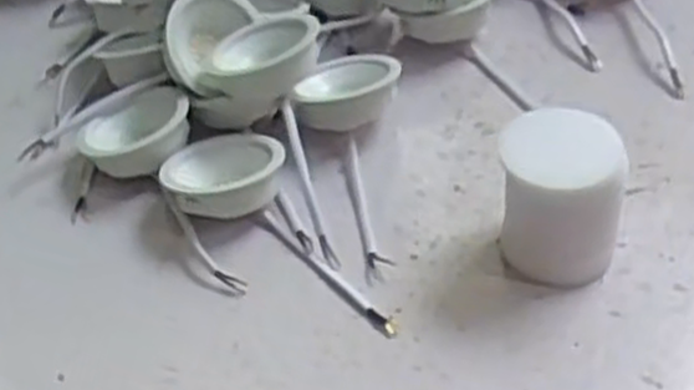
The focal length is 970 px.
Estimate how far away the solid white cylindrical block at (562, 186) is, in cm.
49.5
